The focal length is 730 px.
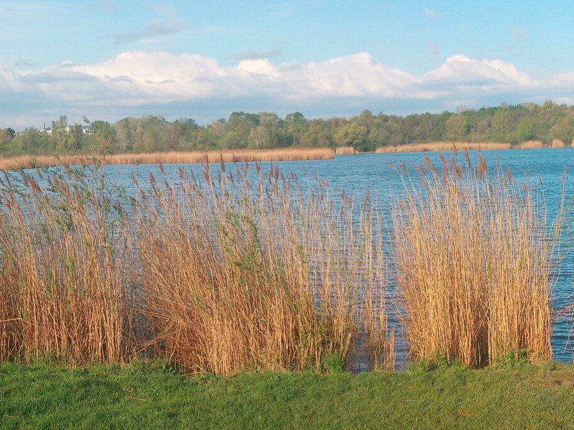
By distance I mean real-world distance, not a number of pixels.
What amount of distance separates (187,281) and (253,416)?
7.09 ft

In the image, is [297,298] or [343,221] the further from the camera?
[343,221]

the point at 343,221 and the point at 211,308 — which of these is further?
the point at 343,221

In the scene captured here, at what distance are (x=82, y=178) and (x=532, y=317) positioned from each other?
4667 mm

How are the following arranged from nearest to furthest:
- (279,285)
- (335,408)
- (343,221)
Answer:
1. (335,408)
2. (279,285)
3. (343,221)

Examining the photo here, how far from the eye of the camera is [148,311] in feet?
24.5

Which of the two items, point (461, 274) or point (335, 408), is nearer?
point (335, 408)

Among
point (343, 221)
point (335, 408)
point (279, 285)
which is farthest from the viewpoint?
point (343, 221)

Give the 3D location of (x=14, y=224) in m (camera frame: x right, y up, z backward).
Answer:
(-2.78, -0.10, -7.42)

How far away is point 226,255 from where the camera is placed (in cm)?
695

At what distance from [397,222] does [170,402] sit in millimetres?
3380

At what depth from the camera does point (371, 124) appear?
79.4 metres

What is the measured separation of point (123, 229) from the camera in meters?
7.44

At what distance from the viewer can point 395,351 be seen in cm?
784

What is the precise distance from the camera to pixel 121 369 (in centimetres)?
640

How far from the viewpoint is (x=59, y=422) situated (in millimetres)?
4946

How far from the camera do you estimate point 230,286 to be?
6.87 m

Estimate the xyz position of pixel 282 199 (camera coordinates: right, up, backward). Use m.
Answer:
(-0.05, 0.16, -7.58)

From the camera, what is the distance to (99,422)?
4.96m

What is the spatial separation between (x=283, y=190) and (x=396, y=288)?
1735 millimetres

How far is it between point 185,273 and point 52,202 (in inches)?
63.2

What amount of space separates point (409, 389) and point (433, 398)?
29cm

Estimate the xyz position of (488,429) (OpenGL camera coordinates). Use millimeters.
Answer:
(1365, -1453, -4906)
